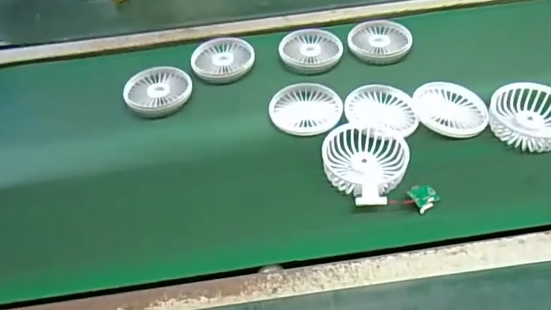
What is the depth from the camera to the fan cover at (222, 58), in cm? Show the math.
Edges: (190, 60), (255, 60)
True size across the view ≈ 9.1 cm
Apparent size = 255 - 190 = 65 px
Focal length ≈ 470 px
Distance from the camera = focal length * true size / apparent size = 470 * 9.1 / 65 = 65.8 cm
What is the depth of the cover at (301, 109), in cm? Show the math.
Edges: (268, 109), (343, 109)
True size across the view ≈ 9.2 cm
Apparent size = 343 - 268 = 75 px
Distance from the camera = focal length * true size / apparent size = 470 * 9.2 / 75 = 57.7 cm
